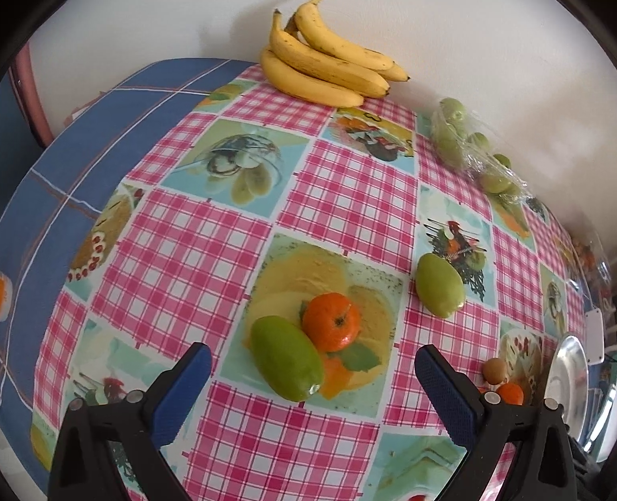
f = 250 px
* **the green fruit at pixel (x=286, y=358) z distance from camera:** 0.12 m.
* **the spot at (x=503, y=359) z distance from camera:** 0.18 m.
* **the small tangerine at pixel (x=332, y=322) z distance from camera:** 0.14 m.
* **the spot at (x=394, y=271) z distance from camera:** 0.20 m.
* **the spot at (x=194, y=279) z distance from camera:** 0.16 m.
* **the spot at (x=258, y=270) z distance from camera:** 0.18 m.
